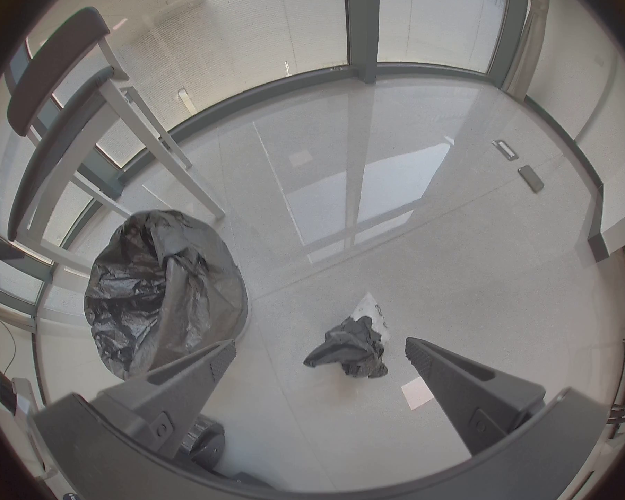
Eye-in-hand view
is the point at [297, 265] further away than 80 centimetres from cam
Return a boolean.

False

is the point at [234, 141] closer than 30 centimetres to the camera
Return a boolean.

False

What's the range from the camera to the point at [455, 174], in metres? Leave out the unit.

0.432

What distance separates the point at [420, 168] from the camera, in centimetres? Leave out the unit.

45.4

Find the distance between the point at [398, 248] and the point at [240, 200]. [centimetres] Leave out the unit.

44.6

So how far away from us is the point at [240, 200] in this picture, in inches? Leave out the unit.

19.5

